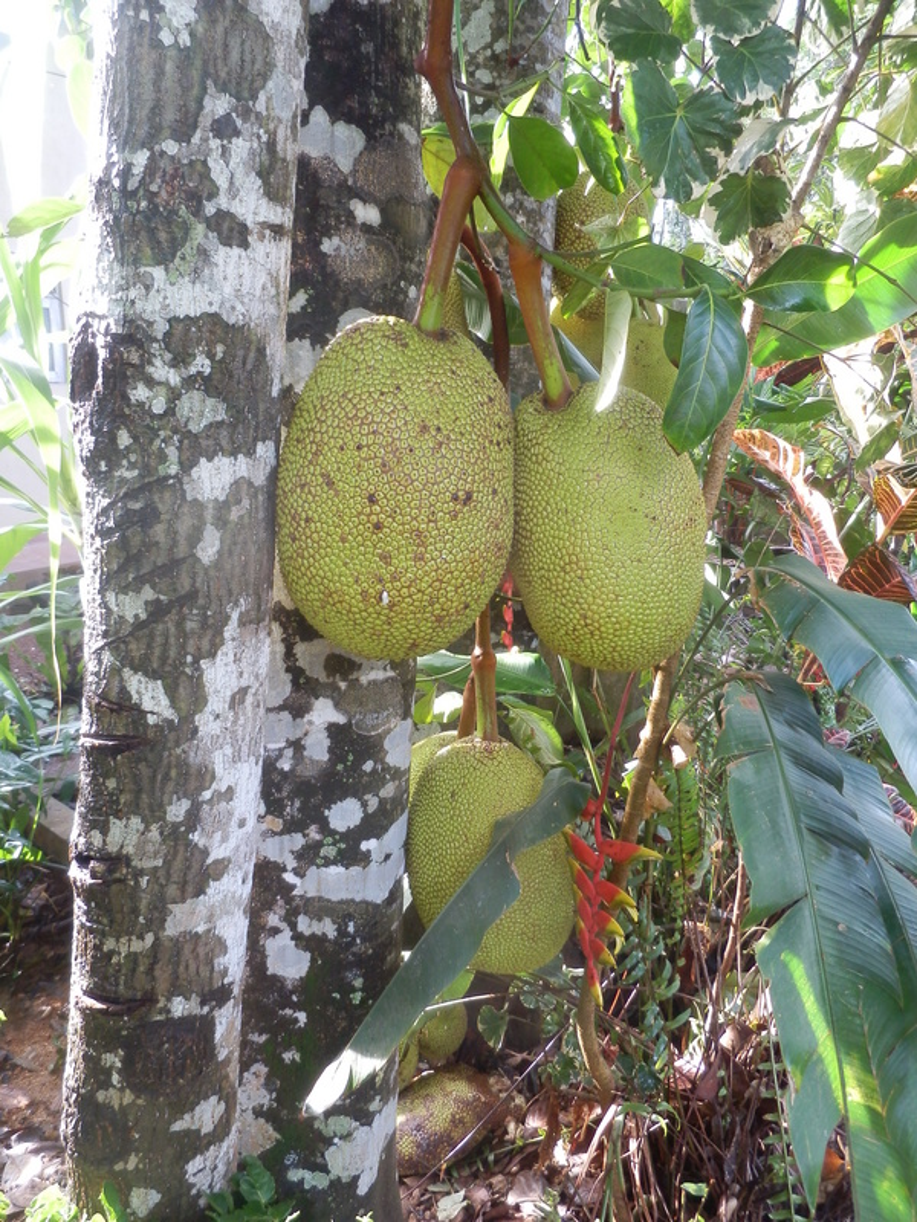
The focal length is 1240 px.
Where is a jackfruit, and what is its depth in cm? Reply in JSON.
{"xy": [396, 491], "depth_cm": 119.1}
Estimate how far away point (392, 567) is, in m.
1.201
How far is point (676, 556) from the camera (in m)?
1.317
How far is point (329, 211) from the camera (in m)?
1.315
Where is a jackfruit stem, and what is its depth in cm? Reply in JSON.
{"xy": [447, 242], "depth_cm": 127.4}
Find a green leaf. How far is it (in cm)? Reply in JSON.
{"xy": [450, 938], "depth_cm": 140.3}
